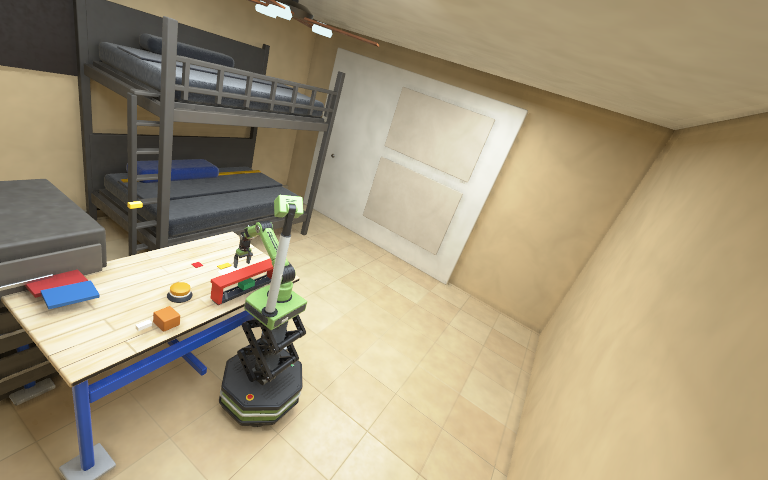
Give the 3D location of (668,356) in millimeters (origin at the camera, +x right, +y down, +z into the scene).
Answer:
(1138, 466, 1352)

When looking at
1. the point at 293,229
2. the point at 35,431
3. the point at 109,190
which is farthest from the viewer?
the point at 293,229

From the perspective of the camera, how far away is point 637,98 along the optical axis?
245.0cm

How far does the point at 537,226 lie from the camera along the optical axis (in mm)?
4155

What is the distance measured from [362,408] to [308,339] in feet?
2.64

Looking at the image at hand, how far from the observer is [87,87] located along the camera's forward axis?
10.079 feet

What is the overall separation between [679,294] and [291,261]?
3585 millimetres

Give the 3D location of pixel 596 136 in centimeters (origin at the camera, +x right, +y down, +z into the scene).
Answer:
(229.9, -112.0, 365.4)

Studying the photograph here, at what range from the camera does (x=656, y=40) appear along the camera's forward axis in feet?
4.15

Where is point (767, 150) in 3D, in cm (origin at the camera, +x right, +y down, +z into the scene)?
(167.2, -39.0, 147.2)

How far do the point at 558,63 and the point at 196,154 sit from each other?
13.278ft

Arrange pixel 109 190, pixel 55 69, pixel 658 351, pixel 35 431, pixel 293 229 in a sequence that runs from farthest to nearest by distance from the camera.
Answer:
pixel 293 229, pixel 109 190, pixel 55 69, pixel 35 431, pixel 658 351

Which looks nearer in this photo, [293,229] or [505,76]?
[505,76]

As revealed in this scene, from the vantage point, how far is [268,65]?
4.64 metres

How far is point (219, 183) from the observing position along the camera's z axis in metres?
4.05

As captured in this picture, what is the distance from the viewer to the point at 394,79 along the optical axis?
14.702 feet

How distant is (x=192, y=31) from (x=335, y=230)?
2.95 m

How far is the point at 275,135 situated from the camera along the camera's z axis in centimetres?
532.7

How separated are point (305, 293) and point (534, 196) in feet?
9.61

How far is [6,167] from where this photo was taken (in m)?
2.96

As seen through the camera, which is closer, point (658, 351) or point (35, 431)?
point (658, 351)

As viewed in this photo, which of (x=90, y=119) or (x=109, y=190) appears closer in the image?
(x=90, y=119)

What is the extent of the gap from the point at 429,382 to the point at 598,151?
302.7 centimetres
